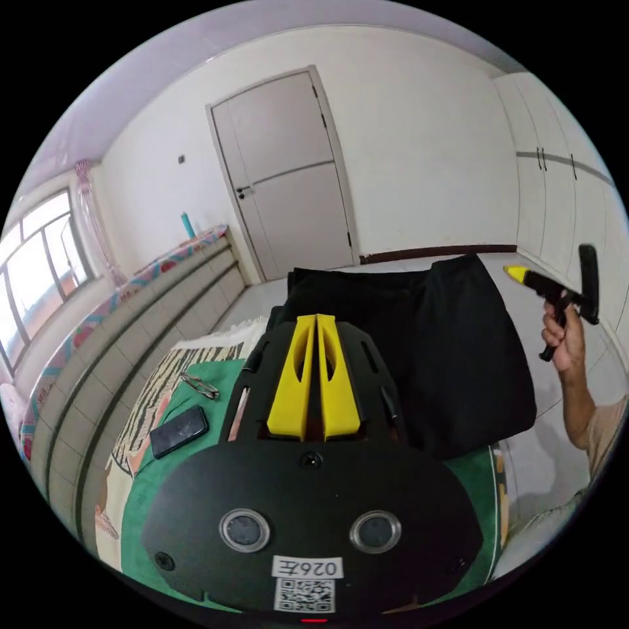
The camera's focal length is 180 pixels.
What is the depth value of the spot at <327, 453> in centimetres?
Around 4.9 cm.
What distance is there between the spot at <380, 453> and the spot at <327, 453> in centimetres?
Best guess: 1.7 cm.
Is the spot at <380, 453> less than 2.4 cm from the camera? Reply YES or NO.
NO
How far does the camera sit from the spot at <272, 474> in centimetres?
Close to 4.3 cm.
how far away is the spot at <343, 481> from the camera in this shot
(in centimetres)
About 4.1 cm.
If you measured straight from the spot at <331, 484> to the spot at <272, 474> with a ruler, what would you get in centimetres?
Looks like 1.8 cm.
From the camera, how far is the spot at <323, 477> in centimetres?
I'd estimate 4.3 cm.
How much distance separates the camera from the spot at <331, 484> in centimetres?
It's 4.1 cm away.
